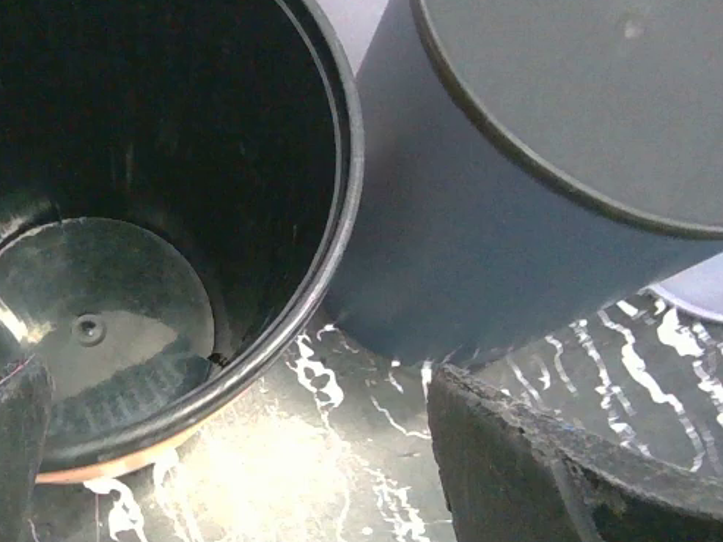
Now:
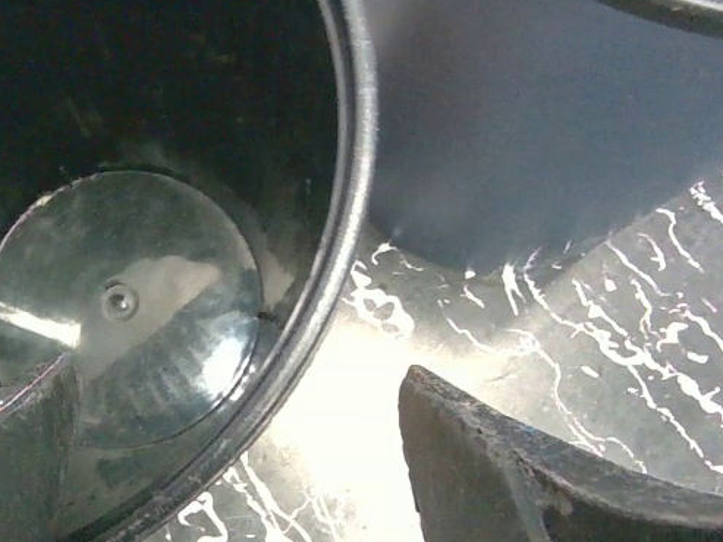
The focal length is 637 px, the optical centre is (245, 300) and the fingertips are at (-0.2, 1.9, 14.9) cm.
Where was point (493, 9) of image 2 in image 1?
[451, 158]
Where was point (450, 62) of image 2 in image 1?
[412, 188]
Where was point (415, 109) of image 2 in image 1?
[378, 219]
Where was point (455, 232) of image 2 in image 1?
[389, 324]
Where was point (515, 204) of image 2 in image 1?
[440, 311]
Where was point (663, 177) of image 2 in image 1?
[553, 311]
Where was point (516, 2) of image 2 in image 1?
[466, 154]
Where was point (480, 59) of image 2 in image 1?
[434, 191]
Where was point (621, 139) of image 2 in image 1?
[524, 273]
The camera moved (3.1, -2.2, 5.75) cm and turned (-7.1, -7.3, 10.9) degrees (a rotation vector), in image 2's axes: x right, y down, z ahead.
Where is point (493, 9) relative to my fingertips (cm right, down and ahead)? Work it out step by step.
Match in image 1: (451, 158)
Lens distortion: small, but the parallax is too slight for a reliable depth
Estimated depth: about 21.1 cm
Right of the camera: about 8.3 cm
Down from the camera: about -9.8 cm
From the fingertips = (right, down, depth) - fingertips = (8.3, -9.8, 21.1) - (-0.2, 1.9, 14.9) = (8.5, -11.7, 6.2) cm
Would the fingertips close on that exact spot? no
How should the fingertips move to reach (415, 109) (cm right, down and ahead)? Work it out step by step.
Match in image 1: (378, 219)
Lens distortion: small
Without the rotation = (378, 219) rotated by (7.1, 7.3, -10.9) degrees = (443, 100)
Disparity in x = 443 - 415 = 28 px
Pixels from centre = 443 - 245 = 198 px
Depth = (focal length * move right - pixels from centre * move ahead) / disparity = (637 * 3.1 - 198 * 5.75) / 28 = (1974.7 - 1138.5) / 28 = 836.2 / 28 = 29.9 cm
Right of the camera: about 8.1 cm
Down from the camera: about -9.1 cm
From the fingertips = (right, down, depth) - fingertips = (8.1, -9.1, 29.9) - (-0.2, 1.9, 14.9) = (8.3, -11.0, 15.0) cm
Would the fingertips close on that exact spot? no
